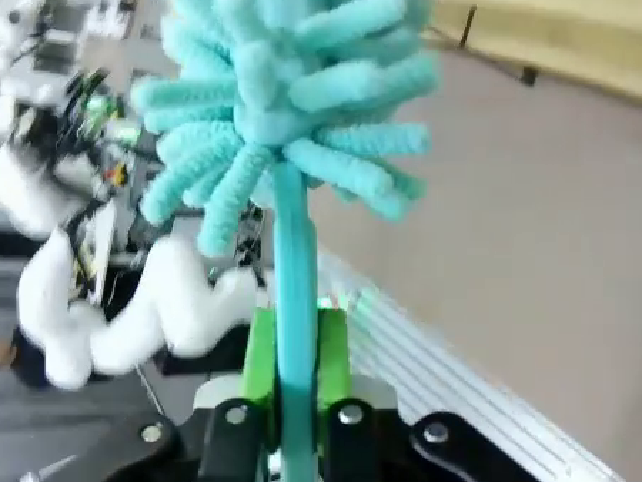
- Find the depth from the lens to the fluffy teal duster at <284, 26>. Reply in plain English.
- About 4.0 inches from the camera.
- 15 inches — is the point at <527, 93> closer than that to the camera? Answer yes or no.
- No.
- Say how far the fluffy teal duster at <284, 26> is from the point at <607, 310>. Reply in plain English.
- Around 23.7 inches, point to point.
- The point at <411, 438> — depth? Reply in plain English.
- Close to 3.8 inches.
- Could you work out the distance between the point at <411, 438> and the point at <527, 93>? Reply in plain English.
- Somewhere around 26.3 inches.
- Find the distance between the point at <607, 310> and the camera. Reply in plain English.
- Close to 22.3 inches.
